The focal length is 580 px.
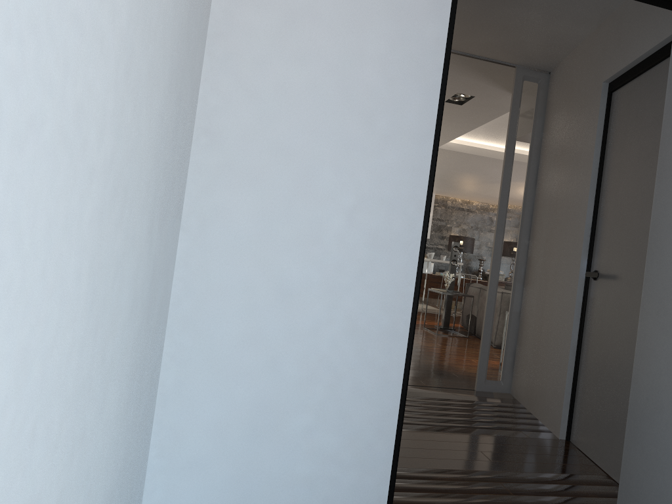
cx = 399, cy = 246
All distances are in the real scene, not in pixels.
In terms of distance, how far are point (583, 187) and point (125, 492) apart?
2882 mm

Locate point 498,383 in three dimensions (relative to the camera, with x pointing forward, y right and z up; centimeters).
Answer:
(442, 76, -105)

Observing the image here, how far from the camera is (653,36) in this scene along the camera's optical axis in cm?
282

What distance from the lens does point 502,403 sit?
13.3 ft

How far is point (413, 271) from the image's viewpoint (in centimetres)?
195

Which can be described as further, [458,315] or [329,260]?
[458,315]

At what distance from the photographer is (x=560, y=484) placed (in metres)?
2.59

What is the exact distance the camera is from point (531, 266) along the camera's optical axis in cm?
430

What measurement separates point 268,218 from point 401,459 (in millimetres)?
1406

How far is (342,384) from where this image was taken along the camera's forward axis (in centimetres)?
189

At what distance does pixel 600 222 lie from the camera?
130 inches

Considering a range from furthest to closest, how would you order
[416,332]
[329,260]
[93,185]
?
[416,332], [329,260], [93,185]

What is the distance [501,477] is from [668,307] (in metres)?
1.10

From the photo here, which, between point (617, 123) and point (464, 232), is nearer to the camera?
point (617, 123)

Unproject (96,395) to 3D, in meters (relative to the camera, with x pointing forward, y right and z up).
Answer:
(0.97, -0.51, -0.25)

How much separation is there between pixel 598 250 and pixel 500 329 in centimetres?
135

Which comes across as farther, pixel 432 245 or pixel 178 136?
pixel 432 245

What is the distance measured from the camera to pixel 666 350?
201 centimetres

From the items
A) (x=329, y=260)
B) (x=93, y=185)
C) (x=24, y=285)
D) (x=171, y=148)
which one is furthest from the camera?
(x=329, y=260)

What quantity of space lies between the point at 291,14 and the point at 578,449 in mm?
2647

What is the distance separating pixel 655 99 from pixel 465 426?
2.03m

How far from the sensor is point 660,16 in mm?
2778

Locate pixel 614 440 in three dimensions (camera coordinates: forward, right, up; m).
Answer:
(2.79, 1.04, -0.94)
